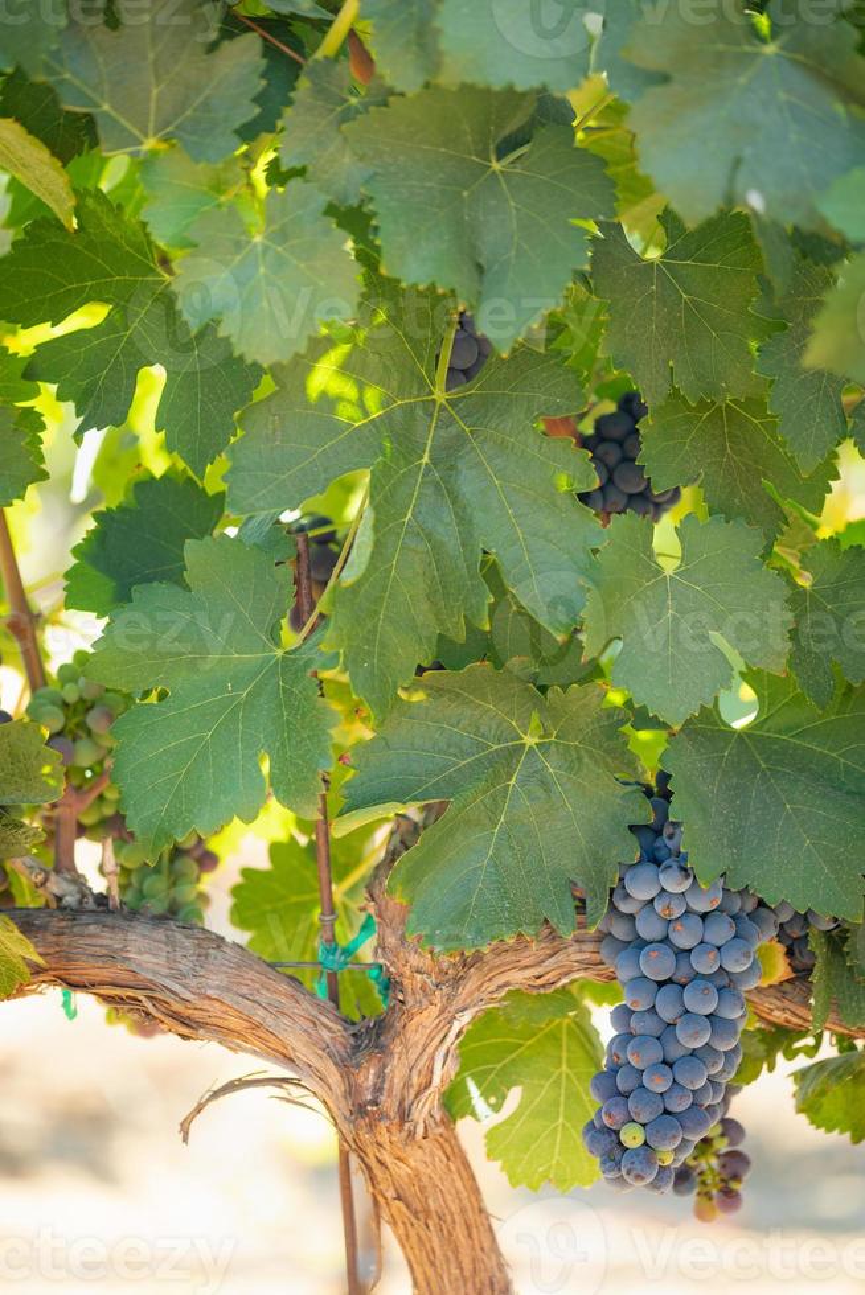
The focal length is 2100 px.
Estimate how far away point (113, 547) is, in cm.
112.1
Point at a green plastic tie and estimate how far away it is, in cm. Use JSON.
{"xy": [347, 956], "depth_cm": 113.2}
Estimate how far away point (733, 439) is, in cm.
100.4
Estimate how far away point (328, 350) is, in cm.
94.1
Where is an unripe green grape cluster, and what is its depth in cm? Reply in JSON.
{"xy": [82, 736], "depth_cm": 116.6}
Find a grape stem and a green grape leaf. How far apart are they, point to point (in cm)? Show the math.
Grape stem: pixel (333, 574), depth ≈ 101.1 cm
Green grape leaf: pixel (426, 482), depth ≈ 94.0 cm
Difference across the image ≈ 5.9 cm
Depth difference = 101.1 - 94.0 = 7.1 cm
Straight-line distance = sqrt(difference across the image^2 + depth difference^2) = sqrt(5.9^2 + 7.1^2) = 9.2 cm
